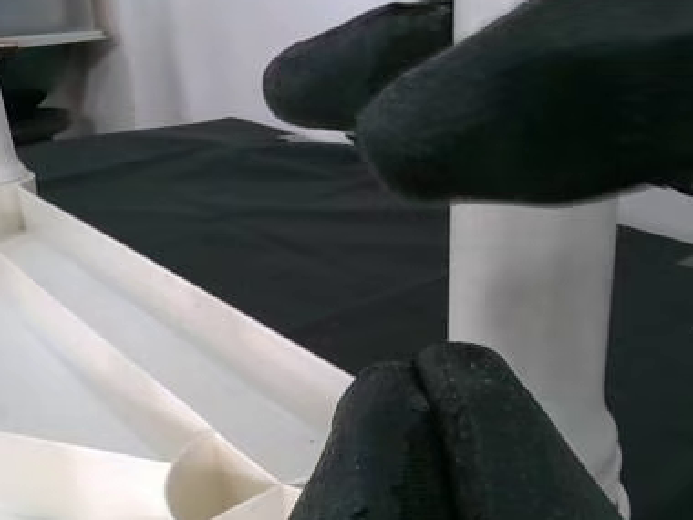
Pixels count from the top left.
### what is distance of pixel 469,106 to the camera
Around 99 mm.

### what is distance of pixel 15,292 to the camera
Around 362 mm.

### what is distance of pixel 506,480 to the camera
Around 62 mm.

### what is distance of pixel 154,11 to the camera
Around 934 mm.

